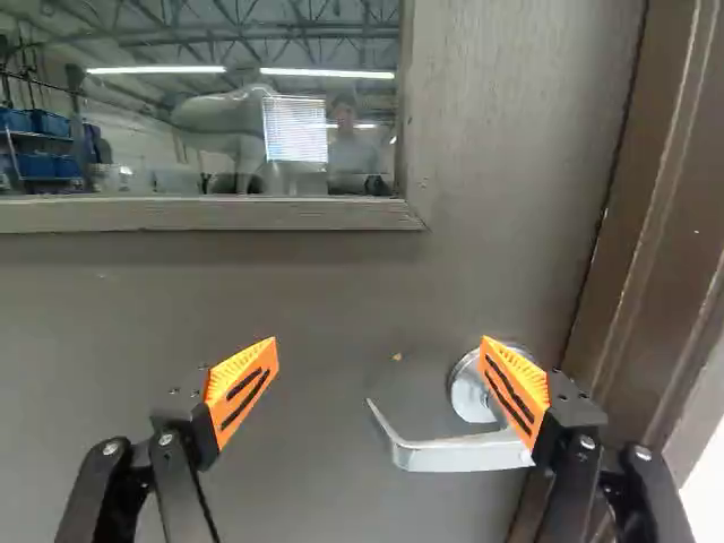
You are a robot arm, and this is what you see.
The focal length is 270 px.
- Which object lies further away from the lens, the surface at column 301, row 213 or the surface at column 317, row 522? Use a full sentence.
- Of the surface at column 301, row 213 and the surface at column 317, row 522, the more remote from the camera is the surface at column 317, row 522.
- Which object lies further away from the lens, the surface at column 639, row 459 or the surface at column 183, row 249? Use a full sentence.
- Of the surface at column 639, row 459 and the surface at column 183, row 249, the more remote from the camera is the surface at column 183, row 249.
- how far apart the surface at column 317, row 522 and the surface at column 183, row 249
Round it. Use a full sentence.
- The 3D distance between the surface at column 317, row 522 and the surface at column 183, row 249 comes to 29 centimetres.
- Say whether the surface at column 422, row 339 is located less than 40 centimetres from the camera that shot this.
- Yes
